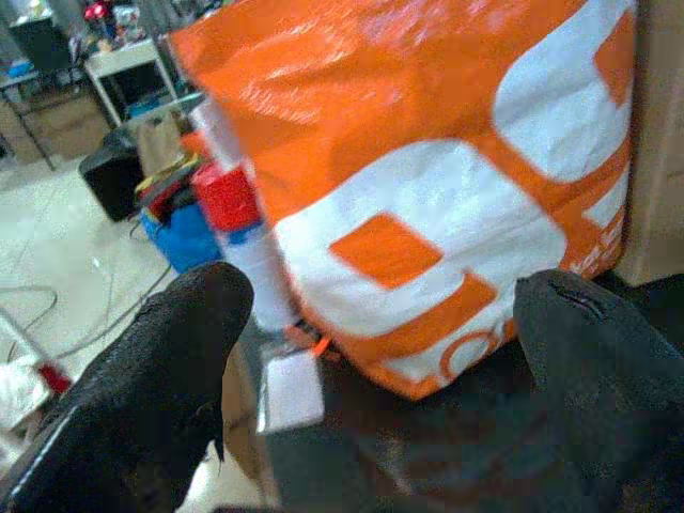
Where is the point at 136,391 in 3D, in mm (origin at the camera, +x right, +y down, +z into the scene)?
(-30, 19, 61)

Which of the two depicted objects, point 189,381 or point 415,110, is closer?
point 189,381

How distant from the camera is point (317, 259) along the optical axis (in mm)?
310

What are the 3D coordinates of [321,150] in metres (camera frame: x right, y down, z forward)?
(-0.016, -0.066, 0.267)

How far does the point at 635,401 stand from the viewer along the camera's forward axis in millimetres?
63

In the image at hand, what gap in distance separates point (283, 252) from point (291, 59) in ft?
0.47

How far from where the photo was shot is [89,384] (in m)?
0.06

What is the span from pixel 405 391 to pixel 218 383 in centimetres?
31.0

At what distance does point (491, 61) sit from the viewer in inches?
9.82

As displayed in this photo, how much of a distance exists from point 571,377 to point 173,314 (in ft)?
0.23

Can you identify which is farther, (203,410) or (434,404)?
(434,404)

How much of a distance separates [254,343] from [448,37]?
0.36 m

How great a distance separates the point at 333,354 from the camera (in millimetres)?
440

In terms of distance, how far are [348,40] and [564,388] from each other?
216mm

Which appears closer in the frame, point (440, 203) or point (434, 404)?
point (440, 203)

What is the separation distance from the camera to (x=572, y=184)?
31.3cm

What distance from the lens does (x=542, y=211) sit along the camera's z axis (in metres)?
0.32

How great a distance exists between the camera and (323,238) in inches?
11.69

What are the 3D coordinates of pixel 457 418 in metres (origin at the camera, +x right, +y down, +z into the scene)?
(0.092, 0.133, 0.362)

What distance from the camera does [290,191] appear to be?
0.29 metres

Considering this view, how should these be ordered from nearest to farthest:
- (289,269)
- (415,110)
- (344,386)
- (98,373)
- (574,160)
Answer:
(98,373), (415,110), (574,160), (289,269), (344,386)

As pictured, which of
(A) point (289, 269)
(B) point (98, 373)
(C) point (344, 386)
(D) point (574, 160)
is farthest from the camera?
(C) point (344, 386)

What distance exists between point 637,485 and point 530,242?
283 millimetres
